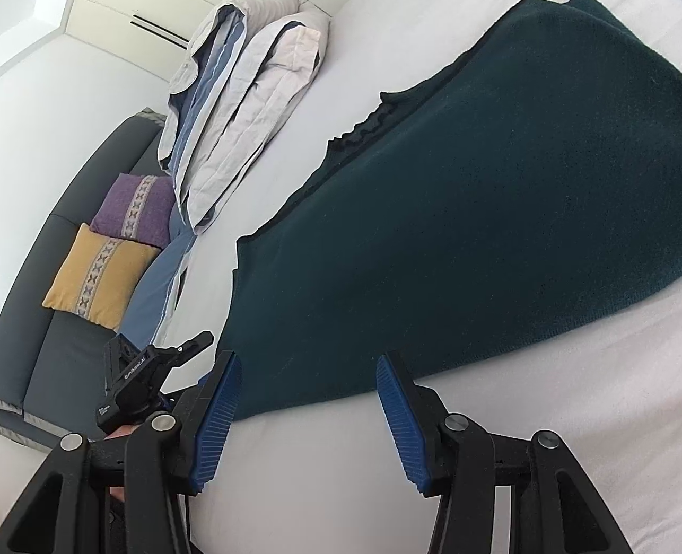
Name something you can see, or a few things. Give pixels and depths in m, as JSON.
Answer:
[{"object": "puffy folded blanket", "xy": [242, 93], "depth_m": 0.688}, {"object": "gray couch", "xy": [51, 348], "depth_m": 0.986}]

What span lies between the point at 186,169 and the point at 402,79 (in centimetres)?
73.7

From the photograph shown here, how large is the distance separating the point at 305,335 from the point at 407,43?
1.301 ft

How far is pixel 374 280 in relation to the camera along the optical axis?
21.2 cm

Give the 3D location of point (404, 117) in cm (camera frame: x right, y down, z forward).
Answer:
(6.0, -14.3, 27.4)

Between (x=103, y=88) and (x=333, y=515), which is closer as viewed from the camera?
(x=333, y=515)

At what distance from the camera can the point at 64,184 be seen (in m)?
1.316

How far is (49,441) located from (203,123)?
1.368 metres

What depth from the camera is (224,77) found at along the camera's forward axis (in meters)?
0.673

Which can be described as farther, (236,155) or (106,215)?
(106,215)

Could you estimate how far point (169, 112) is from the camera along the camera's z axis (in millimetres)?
862

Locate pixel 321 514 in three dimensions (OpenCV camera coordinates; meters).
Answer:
(-0.009, 0.149, 0.170)

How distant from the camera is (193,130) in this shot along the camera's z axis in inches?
30.39

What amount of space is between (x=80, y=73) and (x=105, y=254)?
163.2 centimetres

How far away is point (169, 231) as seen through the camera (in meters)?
1.247

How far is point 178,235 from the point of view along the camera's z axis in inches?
46.32

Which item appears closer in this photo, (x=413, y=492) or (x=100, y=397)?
(x=413, y=492)

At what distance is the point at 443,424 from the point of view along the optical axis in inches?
3.24
